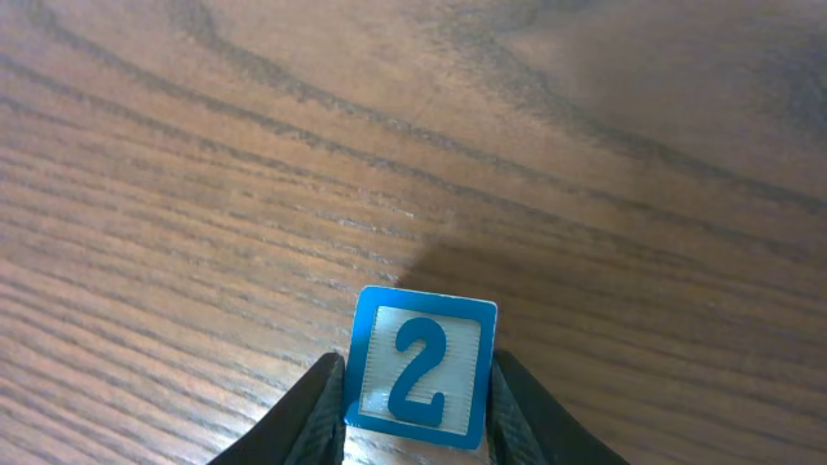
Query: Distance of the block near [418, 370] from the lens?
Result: 8 cm
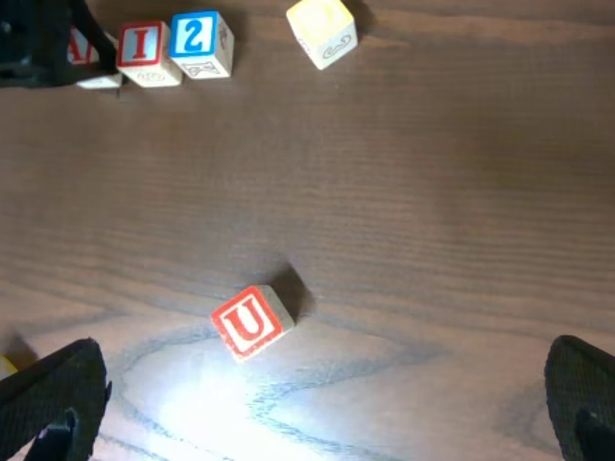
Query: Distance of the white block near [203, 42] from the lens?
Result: 27 cm
